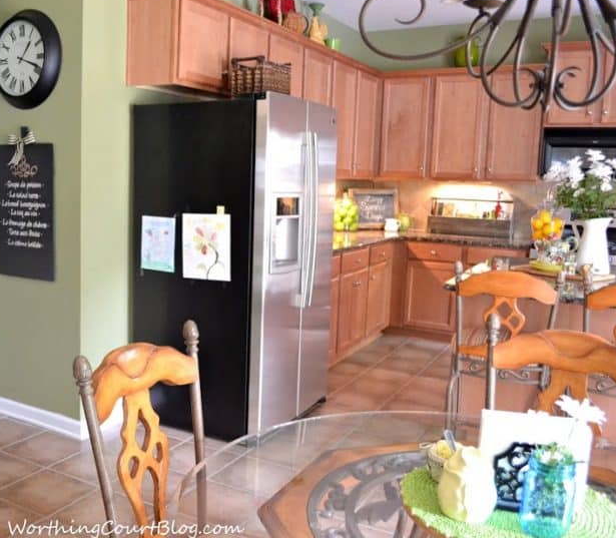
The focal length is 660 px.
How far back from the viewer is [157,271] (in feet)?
11.9

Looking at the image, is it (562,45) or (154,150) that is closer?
(154,150)

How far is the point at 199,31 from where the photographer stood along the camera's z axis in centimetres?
355

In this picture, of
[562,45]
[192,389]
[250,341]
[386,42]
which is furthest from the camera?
[386,42]

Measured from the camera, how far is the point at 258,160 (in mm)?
3295

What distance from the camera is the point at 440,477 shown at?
4.62 ft

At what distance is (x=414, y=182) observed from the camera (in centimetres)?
639

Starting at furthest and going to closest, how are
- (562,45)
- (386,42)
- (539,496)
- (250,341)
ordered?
(386,42) > (562,45) > (250,341) > (539,496)

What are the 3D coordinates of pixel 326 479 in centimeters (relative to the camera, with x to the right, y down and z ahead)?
(4, 52, 162)

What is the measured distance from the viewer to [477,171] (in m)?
5.82

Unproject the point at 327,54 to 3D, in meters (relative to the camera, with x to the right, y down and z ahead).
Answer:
(0.14, -1.60, 4.95)

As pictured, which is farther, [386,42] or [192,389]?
[386,42]

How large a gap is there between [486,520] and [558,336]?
839 millimetres

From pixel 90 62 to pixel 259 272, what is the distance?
136cm

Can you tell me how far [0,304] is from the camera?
3.76 meters

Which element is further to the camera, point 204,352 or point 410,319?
point 410,319

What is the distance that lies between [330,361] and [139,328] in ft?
5.25

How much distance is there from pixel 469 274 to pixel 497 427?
7.52ft

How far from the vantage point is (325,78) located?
4.98 meters

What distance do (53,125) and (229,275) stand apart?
120cm

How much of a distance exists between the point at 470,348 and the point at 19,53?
2759mm

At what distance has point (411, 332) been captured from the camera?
599 centimetres

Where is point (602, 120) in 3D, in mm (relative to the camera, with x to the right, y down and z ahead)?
(2352, -1184, 5290)
